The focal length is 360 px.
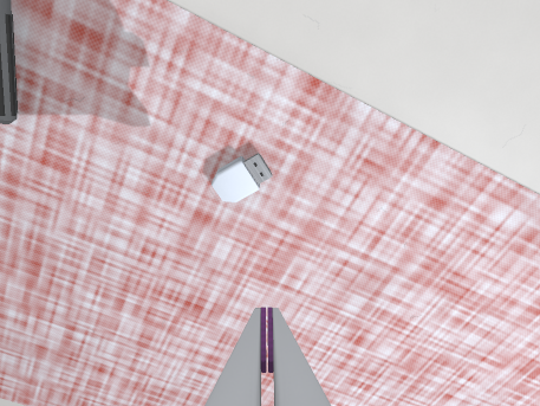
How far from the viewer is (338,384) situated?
0.861 feet

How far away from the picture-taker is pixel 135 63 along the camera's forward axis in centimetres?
17.2

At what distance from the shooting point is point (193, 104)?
0.180 meters

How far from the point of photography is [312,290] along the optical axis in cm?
22.7

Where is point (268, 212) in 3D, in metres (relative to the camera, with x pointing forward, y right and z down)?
(0.205, -0.001, 0.005)

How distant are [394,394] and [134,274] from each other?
207 millimetres

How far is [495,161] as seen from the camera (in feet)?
0.638

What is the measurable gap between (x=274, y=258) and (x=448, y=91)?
0.127m

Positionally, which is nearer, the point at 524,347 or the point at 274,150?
the point at 274,150

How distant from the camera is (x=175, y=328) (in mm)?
240

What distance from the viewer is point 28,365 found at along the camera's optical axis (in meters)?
0.255

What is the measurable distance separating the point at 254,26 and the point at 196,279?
0.146 metres

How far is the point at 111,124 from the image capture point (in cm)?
18.4

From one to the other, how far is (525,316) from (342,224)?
141mm

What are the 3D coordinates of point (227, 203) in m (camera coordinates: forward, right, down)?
(0.202, -0.024, 0.000)
